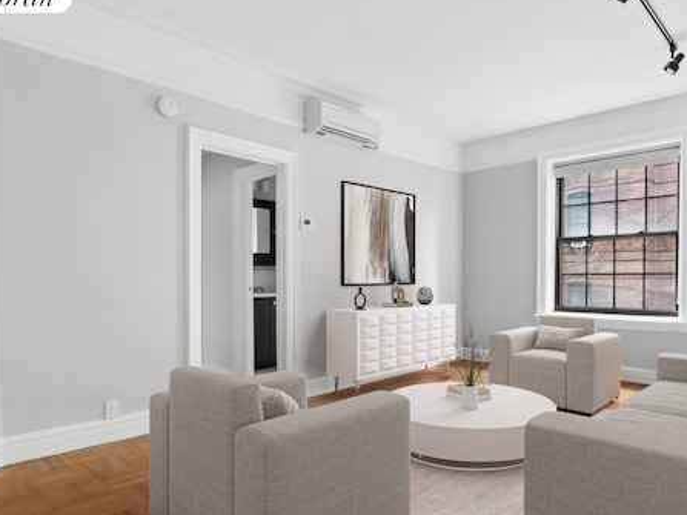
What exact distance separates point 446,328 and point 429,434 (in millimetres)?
2776

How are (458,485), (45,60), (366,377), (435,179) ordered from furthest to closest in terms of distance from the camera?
(435,179) → (366,377) → (45,60) → (458,485)

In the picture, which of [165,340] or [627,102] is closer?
[165,340]

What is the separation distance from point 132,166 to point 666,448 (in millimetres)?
3412

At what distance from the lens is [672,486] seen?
1285 millimetres

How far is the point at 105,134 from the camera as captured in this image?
11.2 ft

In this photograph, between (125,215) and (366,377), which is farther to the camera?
(366,377)

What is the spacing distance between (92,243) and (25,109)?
0.84 meters

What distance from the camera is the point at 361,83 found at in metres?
4.44

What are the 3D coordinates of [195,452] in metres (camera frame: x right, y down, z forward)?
(-0.54, 0.72, 1.85)

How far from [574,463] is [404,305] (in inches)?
141

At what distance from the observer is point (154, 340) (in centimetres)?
358

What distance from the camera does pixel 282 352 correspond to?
4.47 m

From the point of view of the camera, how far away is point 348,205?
4.92 meters

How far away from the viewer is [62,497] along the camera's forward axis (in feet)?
8.35

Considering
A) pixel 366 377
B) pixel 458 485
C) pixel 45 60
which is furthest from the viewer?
pixel 366 377

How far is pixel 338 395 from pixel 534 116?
11.6 ft

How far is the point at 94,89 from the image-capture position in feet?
11.1

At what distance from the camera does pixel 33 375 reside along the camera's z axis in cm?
311

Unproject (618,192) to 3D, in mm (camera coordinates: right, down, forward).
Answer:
(2942, -690, 5001)

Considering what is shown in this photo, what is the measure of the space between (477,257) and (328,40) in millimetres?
3419

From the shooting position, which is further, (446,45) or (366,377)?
(366,377)

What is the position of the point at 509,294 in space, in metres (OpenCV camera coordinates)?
(2.01, 0.45, 5.72)
